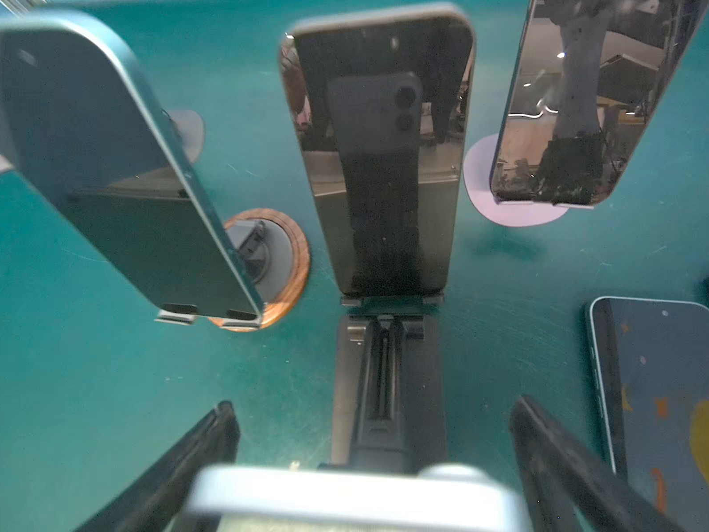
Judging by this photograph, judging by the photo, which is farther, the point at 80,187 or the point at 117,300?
the point at 117,300

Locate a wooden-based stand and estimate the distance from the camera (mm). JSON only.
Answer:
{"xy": [295, 258], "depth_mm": 231}

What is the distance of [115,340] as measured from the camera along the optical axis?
9.57 inches

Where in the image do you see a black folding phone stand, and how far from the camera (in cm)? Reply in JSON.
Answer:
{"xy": [383, 391], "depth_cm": 15.0}

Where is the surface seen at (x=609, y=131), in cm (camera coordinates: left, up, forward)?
(-13.7, 6.7, 14.9)

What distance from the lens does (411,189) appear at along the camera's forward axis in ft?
0.457

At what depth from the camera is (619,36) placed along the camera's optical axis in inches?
4.86

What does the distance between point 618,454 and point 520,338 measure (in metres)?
0.073

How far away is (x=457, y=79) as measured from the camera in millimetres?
105

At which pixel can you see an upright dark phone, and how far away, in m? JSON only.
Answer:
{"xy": [377, 161], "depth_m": 0.129}

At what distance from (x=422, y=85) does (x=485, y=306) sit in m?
0.151

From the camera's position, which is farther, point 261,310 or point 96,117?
point 261,310

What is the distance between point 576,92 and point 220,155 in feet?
0.916

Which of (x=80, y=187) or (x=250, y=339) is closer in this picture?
(x=80, y=187)

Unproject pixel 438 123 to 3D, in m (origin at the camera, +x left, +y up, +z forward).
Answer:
(-0.034, 0.054, 0.116)

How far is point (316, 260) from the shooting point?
237mm

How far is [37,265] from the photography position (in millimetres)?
276

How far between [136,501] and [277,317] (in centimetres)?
15.8

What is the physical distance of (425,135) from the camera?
0.120 metres

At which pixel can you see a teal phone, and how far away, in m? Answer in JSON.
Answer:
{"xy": [125, 161], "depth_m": 0.108}

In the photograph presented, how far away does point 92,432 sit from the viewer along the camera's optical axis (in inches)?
8.82
